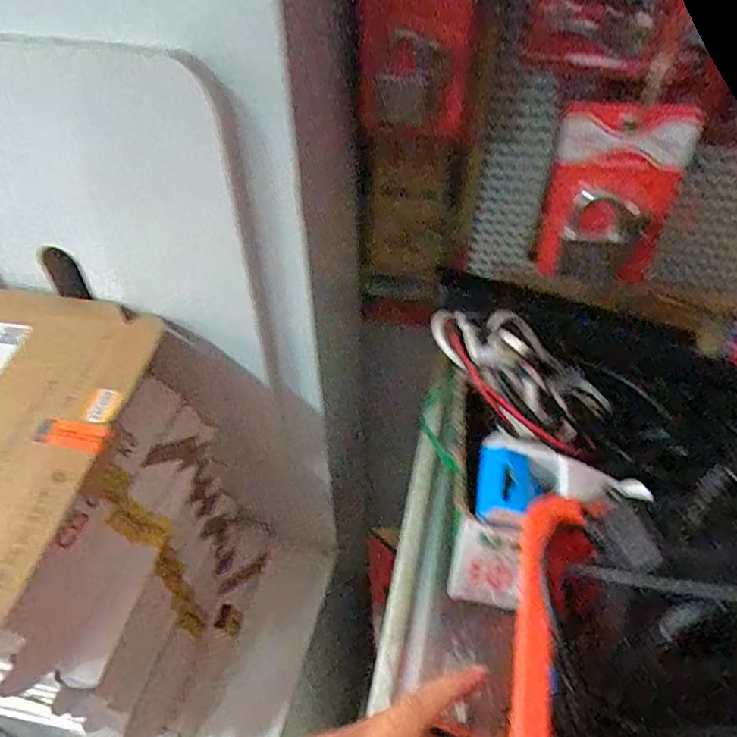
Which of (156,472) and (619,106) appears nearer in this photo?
(619,106)

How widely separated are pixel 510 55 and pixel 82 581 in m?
0.544

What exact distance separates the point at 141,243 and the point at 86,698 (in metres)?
0.387

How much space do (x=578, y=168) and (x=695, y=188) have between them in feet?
0.536

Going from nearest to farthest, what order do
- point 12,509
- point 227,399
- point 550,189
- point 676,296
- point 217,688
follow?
point 12,509 → point 550,189 → point 676,296 → point 227,399 → point 217,688

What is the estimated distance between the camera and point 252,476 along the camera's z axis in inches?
25.65

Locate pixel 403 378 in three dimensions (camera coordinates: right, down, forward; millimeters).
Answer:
(44, 13, 696)

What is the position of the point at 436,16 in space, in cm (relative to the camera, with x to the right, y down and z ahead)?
(4.9, -25.4, 40.2)

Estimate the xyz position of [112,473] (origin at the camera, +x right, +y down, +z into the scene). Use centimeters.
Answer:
(-21.5, 8.8, 46.8)

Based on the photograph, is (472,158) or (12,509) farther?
(472,158)

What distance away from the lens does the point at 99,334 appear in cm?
46.2

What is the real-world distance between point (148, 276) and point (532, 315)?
1.272ft

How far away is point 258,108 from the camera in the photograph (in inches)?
15.39

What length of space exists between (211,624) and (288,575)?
0.365ft

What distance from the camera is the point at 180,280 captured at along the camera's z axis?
1.981 ft

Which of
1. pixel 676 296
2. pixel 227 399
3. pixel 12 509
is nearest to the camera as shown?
pixel 12 509

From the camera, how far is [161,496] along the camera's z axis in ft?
1.717

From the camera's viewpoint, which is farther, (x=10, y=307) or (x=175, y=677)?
(x=175, y=677)

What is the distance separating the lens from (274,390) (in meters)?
0.588

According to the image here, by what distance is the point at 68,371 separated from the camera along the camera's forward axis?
437mm

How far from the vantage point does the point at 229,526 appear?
0.673m

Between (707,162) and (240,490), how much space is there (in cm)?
57.6

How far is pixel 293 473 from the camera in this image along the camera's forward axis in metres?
0.673
